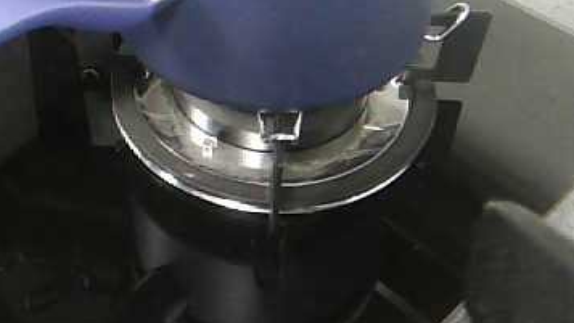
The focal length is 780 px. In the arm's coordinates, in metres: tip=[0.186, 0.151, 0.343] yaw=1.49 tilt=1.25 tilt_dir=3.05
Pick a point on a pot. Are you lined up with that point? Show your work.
Pot: pixel (303, 7)
Spot straight below the gripper: below the image
Gap right in the image ≈ 0.051 m
Gap up in the image ≈ 0.175 m
Image right, in the arm's axes = (cos(yaw), sin(yaw)) = (cos(1.49), sin(1.49)) = (0.081, 0.997)
Image up, in the arm's axes = (-sin(yaw), cos(yaw)) = (-0.997, 0.081)
Move = gap right × image right + gap up × image up = 0.051 × (0.081, 0.997) + 0.175 × (-0.997, 0.081) = (-0.170, 0.065) m
Target = tip + move = (0.186, 0.151) + (-0.170, 0.065) = (0.016, 0.216) m
Length of the move = √((-0.170)² + 0.065²) = 0.182 m
Lined up (within 0.02 m)? 0.182 ≥ 0.02, so no
